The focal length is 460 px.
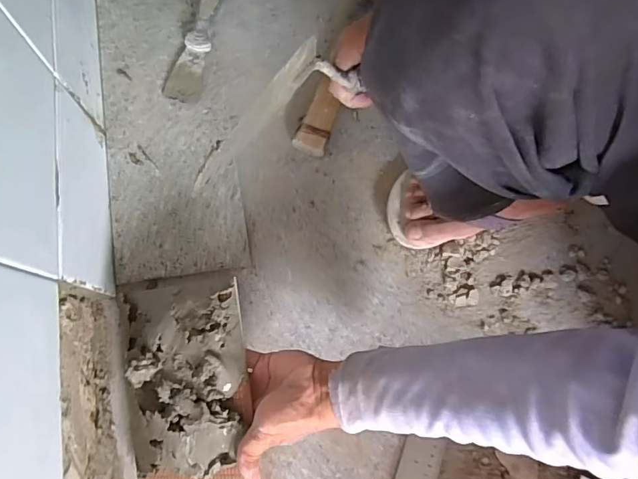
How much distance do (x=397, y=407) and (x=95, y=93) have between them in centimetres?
47.1

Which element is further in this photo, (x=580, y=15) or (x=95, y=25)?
(x=95, y=25)

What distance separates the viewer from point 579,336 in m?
0.330

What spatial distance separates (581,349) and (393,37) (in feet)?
0.785

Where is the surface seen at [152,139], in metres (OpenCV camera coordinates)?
(-0.204, -0.122, 0.537)

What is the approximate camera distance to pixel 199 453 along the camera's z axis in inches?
16.61

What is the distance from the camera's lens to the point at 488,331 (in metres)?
0.544

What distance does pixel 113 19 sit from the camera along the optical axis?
0.559 metres

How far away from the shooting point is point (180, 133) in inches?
21.33

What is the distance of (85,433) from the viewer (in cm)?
42.8

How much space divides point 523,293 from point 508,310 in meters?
0.028

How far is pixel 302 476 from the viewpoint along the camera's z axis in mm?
488

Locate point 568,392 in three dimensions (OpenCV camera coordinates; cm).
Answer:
(15.5, 9.6, 30.5)

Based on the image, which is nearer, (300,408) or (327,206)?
(300,408)

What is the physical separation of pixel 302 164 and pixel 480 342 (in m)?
0.296

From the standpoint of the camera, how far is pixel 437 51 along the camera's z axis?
0.195 m

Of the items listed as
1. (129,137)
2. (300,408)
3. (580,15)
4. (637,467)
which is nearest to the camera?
(580,15)

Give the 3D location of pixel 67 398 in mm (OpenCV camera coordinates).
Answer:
(-229, 144, 396)

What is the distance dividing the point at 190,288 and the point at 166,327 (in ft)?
0.147

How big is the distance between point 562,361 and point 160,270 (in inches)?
15.35

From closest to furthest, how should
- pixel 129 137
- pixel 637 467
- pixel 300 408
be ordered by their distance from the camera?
pixel 637 467 → pixel 300 408 → pixel 129 137

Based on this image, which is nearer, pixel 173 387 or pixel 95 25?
pixel 173 387

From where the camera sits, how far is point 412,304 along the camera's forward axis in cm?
54.1
